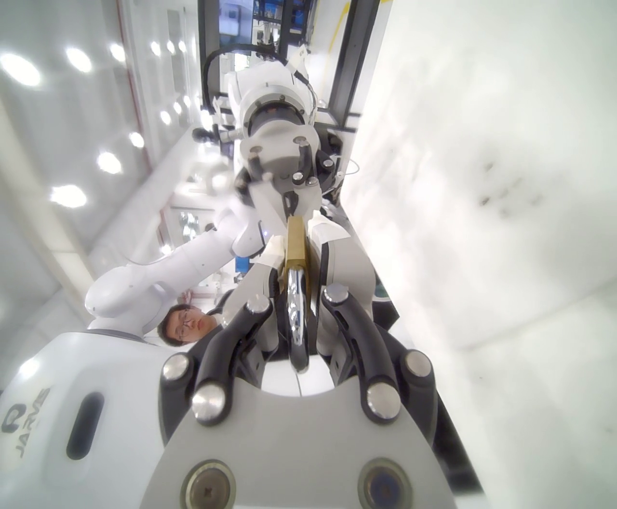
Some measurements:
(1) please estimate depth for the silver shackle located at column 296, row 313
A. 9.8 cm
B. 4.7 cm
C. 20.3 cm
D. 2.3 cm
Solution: A
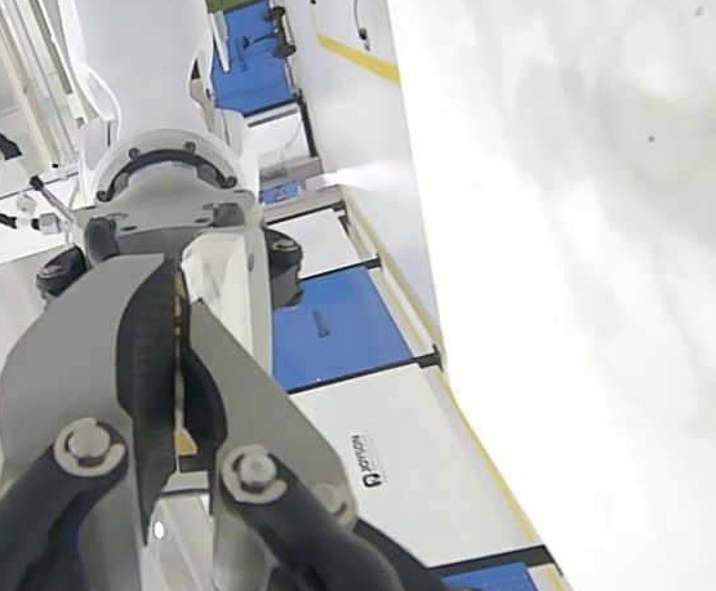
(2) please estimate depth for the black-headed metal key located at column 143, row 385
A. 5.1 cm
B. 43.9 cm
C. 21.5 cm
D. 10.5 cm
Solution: D
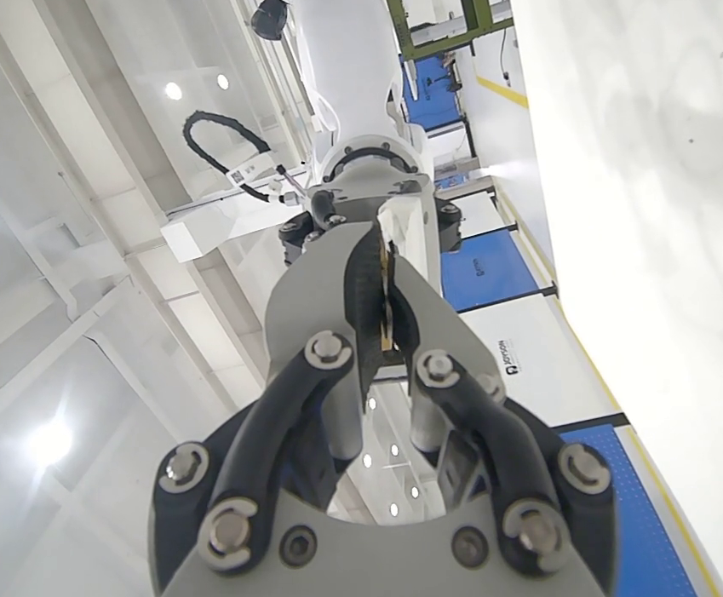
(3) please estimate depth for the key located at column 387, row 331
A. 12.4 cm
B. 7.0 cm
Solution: A
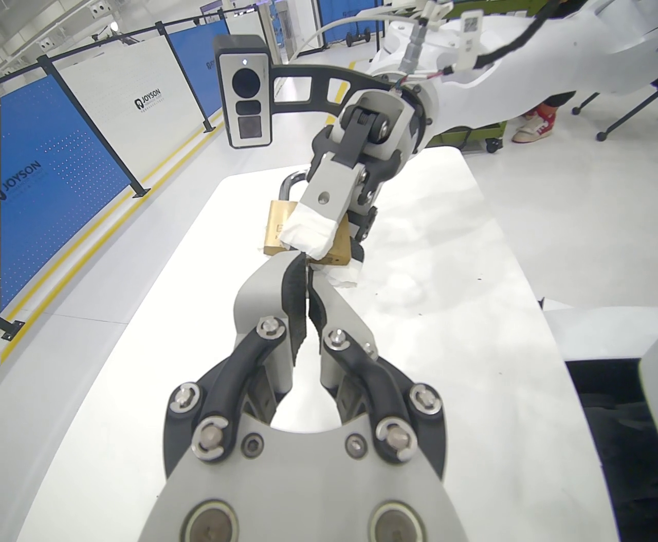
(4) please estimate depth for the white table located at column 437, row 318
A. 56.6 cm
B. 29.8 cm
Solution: B
